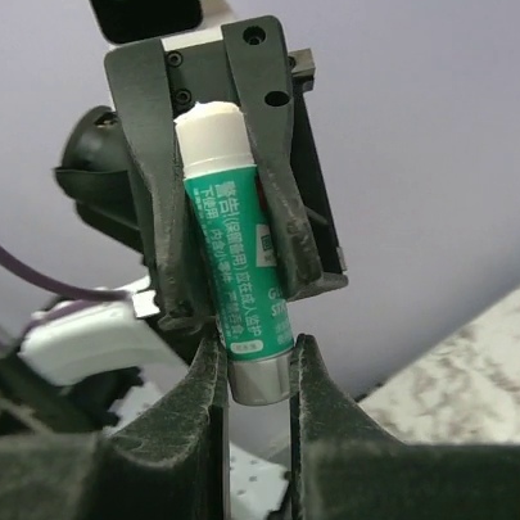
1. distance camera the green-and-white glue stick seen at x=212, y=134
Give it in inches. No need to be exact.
5
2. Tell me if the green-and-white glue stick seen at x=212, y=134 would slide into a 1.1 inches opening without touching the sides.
yes
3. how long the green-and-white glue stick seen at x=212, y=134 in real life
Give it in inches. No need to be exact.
3
